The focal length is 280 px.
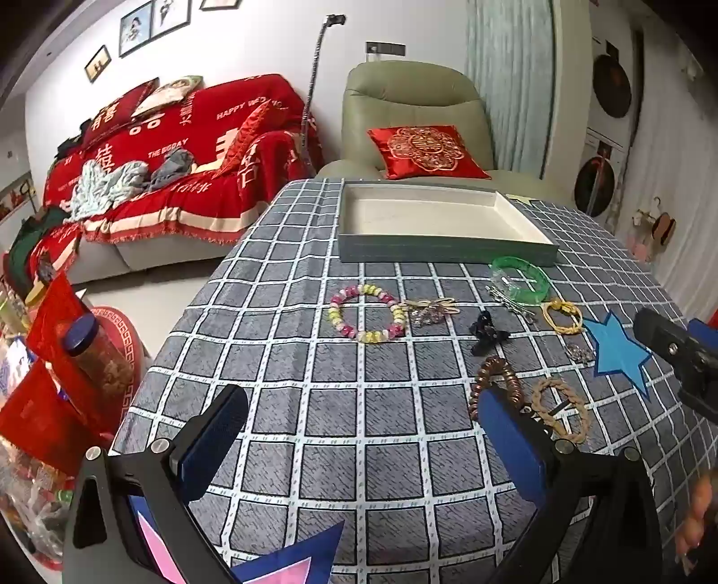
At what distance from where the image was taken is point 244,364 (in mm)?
206

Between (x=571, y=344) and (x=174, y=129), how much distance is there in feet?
6.38

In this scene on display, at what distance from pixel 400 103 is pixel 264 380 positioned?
1.41m

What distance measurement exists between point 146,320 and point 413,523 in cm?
136.4

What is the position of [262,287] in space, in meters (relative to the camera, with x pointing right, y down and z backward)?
(-0.106, -0.021, -0.281)

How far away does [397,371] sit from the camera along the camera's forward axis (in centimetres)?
20.1

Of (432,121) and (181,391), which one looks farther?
(432,121)

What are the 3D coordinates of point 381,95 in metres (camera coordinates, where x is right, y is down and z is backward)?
(0.095, -1.035, -1.064)

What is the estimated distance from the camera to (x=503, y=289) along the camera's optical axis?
274 mm

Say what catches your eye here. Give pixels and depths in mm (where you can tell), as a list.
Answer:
- pink-and-yellow beaded bracelet [368, 315]
- red sofa throw [190, 145]: 1181 mm
- brown beaded bracelet [498, 382]

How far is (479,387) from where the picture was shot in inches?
7.08

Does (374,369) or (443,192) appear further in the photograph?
(443,192)

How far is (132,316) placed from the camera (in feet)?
3.33

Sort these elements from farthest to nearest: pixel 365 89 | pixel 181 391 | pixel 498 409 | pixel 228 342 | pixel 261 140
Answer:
pixel 365 89
pixel 261 140
pixel 228 342
pixel 181 391
pixel 498 409

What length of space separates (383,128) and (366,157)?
168 mm

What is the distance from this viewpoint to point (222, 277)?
0.29 metres

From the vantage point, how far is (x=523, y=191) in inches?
33.02

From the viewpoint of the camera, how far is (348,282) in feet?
0.93
